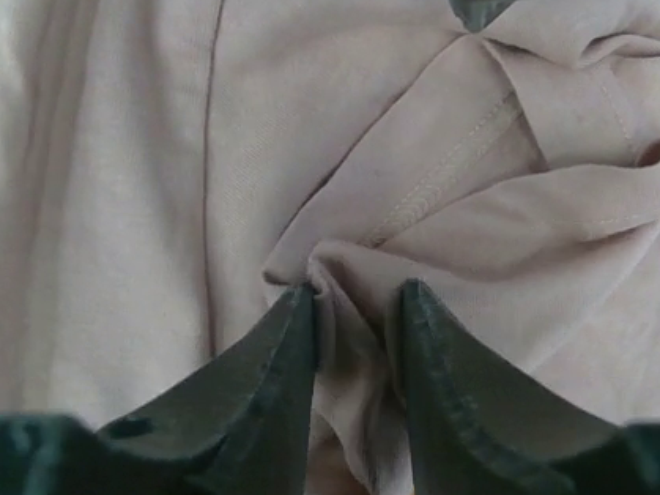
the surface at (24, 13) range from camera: 0.139 metres
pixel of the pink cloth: (10, 150)
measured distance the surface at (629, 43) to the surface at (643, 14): 0.007 metres
